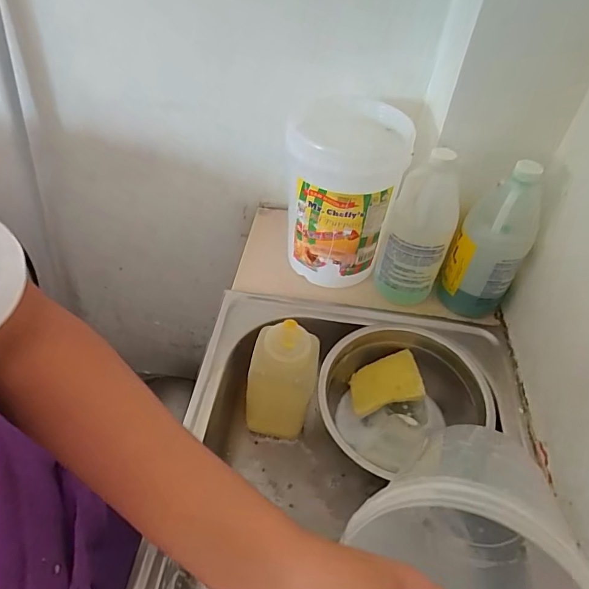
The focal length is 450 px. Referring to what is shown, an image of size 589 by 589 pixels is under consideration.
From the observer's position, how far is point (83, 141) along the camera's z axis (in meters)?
0.783

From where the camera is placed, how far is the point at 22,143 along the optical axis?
31.20 inches

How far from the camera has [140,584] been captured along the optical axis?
1.297ft

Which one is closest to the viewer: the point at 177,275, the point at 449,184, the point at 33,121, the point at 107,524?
the point at 107,524

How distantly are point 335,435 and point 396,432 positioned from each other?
10.9 centimetres

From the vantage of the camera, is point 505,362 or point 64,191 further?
point 64,191

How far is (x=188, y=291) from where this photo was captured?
3.257 ft

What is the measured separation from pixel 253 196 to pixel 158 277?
319 millimetres

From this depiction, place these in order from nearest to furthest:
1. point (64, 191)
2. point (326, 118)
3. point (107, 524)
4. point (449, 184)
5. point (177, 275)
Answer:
point (107, 524)
point (449, 184)
point (326, 118)
point (64, 191)
point (177, 275)

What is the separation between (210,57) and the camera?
0.628 m

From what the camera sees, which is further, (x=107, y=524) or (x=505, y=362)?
(x=505, y=362)

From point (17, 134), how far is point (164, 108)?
28.5 centimetres

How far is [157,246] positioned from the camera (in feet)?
2.983

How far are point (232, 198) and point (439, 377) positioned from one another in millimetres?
464

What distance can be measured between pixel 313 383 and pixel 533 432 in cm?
25.6

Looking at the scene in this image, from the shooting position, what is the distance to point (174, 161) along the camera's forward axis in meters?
0.776

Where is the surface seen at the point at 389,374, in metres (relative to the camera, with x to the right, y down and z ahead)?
(0.134, 0.112, 0.629)

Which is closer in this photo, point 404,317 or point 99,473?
point 99,473

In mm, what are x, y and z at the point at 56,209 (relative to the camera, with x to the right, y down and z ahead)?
(-473, -169, 878)

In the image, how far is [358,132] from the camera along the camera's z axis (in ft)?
1.991

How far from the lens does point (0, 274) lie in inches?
10.97

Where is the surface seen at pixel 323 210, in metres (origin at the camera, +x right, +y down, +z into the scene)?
(0.036, -0.106, 0.563)

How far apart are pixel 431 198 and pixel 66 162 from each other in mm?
643
